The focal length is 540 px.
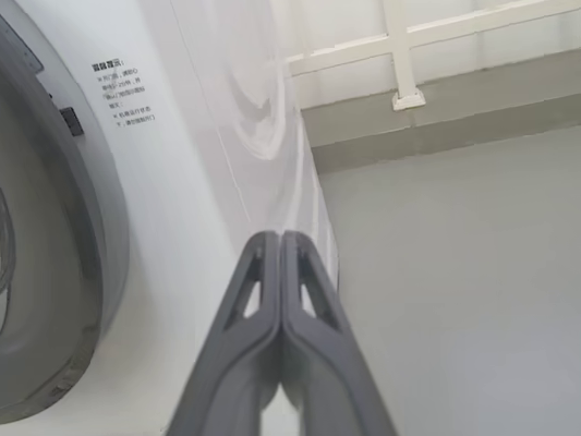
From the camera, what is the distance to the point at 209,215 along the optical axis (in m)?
0.401

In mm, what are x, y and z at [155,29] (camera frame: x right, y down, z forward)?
(-89, -123, 340)

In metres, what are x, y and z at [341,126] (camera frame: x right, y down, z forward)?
(0.117, -0.222, 1.294)

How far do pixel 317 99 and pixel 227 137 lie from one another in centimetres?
100.3

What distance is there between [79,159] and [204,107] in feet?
0.360

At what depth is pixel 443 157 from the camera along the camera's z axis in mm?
1184

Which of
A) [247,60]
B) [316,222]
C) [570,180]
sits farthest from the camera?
[570,180]

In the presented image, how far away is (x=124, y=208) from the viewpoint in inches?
15.79

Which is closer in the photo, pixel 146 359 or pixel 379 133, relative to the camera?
pixel 146 359

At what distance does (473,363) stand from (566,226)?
0.322 m

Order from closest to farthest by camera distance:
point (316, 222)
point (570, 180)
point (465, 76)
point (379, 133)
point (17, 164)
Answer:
point (17, 164), point (316, 222), point (570, 180), point (379, 133), point (465, 76)

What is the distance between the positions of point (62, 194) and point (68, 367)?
0.168 m

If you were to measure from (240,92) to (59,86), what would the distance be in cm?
20.5

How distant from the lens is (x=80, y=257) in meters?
0.363

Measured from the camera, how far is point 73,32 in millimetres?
337

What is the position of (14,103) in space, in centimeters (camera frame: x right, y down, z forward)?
(-16.3, -6.8, 30.4)

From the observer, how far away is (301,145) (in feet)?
2.561

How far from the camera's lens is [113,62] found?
1.132 ft

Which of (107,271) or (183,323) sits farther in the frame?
(183,323)

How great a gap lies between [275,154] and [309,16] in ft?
2.617

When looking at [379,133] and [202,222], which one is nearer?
[202,222]

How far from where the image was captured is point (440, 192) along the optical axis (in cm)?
106.3

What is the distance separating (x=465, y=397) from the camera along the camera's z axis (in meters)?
0.666
